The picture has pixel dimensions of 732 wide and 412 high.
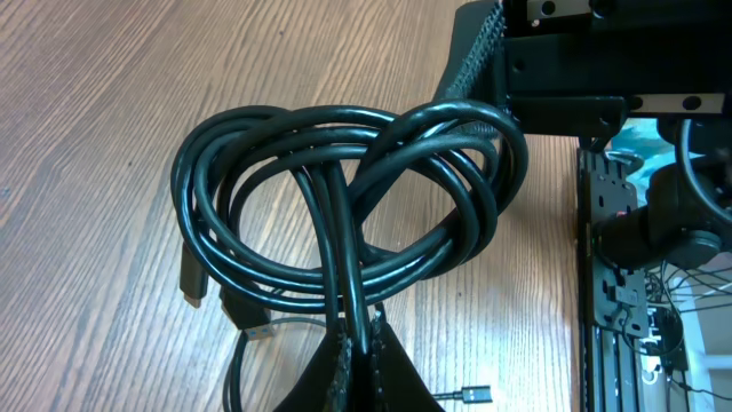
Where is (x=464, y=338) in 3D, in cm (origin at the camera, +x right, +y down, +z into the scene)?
(10.2, 13.7, 38.7)

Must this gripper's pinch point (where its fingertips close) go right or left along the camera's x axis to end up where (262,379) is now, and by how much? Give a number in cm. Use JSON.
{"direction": "left", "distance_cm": 9.2}

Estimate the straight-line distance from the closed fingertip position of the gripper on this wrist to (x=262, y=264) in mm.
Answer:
38

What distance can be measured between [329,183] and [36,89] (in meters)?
0.443

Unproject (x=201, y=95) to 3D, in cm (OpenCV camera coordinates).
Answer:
(-18.9, -12.6, 42.2)

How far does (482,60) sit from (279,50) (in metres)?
0.377

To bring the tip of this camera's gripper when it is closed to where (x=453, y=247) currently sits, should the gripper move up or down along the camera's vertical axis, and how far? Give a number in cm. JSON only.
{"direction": "up", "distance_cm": 2.0}

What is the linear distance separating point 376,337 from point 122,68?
0.469 metres

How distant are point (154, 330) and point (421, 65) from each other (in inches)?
17.63

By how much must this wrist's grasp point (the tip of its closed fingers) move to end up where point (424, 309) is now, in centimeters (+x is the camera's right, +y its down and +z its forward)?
(6.1, 7.4, 29.4)

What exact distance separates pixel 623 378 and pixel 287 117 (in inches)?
18.08

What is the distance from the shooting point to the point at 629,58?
0.160 metres

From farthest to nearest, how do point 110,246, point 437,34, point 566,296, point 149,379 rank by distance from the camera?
point 437,34, point 566,296, point 110,246, point 149,379

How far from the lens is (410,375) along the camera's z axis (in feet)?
0.212

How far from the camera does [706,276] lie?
139.0 centimetres

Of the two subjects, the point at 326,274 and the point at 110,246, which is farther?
the point at 110,246

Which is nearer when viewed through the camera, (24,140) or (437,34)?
(24,140)

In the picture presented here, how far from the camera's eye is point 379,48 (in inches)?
20.23

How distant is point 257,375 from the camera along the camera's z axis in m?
0.330

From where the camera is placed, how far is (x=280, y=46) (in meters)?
0.476

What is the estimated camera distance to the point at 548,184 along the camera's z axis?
1.612 feet

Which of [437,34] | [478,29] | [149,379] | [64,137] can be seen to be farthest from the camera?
[437,34]

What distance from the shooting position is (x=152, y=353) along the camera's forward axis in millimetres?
318

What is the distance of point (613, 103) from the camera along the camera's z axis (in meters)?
0.165

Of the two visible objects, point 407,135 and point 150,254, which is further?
point 150,254

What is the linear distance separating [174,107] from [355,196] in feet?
1.248

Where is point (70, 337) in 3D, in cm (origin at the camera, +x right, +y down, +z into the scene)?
(-24.9, 11.0, 30.9)
